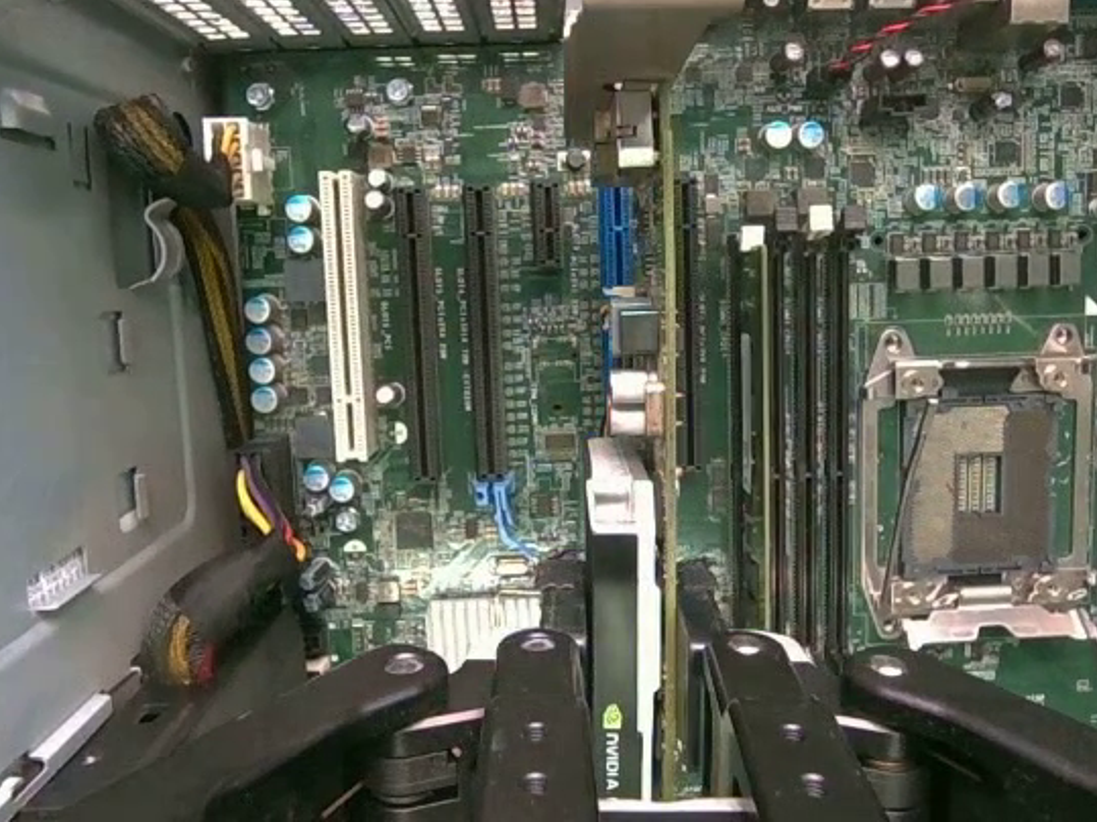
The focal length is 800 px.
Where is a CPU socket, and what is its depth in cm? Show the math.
Position in the image: (975, 444)
Opposite edges: (975, 357), (975, 637)
Span in pixels = 637 - 357 = 280 px
Real span ≈ 8.9 cm
Distance = focal length × real span / span in pixels = 800 × 8.9 / 280 = 25.4 cm
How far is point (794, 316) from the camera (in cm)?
25.1
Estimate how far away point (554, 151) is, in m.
0.24
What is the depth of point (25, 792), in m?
0.14
